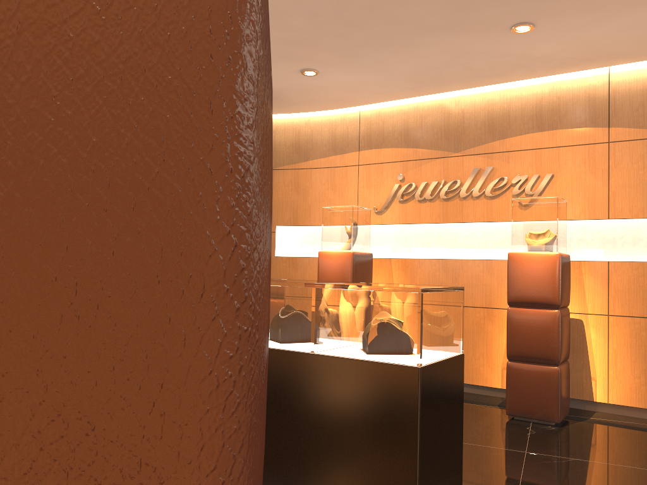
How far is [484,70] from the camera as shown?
5552mm

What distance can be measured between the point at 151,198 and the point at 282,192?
23.5 ft

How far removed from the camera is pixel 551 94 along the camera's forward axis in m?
5.73

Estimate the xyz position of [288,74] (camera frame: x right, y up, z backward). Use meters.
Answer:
(-0.36, 1.75, -5.83)

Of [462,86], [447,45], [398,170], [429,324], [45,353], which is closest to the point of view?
[45,353]

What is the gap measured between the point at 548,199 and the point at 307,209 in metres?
3.18

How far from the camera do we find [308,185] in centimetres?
726

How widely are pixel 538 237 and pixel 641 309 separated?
1.25 meters

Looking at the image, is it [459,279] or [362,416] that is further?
[459,279]

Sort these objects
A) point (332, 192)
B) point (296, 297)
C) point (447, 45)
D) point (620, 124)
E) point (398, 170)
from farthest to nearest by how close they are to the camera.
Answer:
point (332, 192) > point (398, 170) > point (620, 124) > point (447, 45) > point (296, 297)

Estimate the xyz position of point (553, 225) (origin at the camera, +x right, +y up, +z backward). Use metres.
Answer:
(2.02, 0.15, -4.92)

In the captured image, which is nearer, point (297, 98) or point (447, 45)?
point (447, 45)

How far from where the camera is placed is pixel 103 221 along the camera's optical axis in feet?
0.82

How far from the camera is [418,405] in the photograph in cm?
264

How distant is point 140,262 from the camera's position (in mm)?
251

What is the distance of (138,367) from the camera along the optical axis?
25 centimetres

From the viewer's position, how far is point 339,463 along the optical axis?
9.36 feet

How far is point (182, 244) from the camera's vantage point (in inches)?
10.1

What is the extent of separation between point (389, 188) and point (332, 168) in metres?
0.86

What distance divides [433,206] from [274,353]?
12.3 feet

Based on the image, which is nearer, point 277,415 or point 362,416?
point 362,416

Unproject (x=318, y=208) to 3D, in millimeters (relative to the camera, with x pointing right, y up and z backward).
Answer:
(-61, 442, -7189)

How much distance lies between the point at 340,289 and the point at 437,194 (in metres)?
3.73
